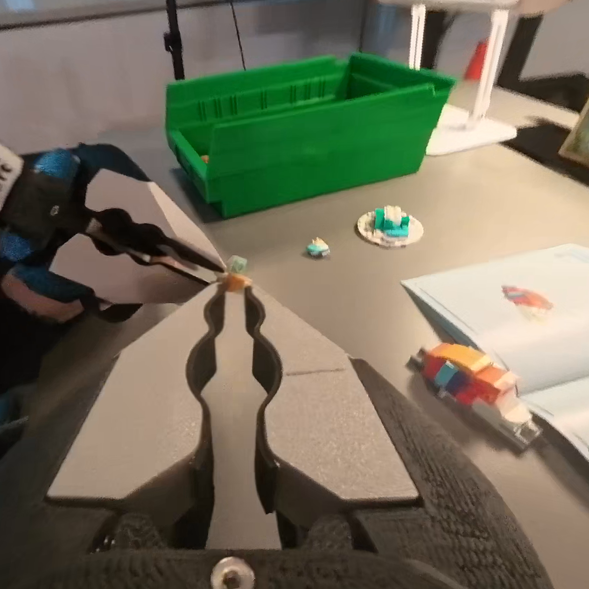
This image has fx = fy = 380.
- From where this photo was taken, how far away is the surface at 258,42? (in millimeters)
- About 2657mm
- Which is further off, the surface at 42,190 or the surface at 21,3?
- The surface at 21,3
- Guess how far the surface at 401,33 is from the lens. (in millimeters)
- About 2550mm
- Tell me how far into the scene the surface at 10,397 sits, measured from the camera. (in millimeters)
- About 985mm
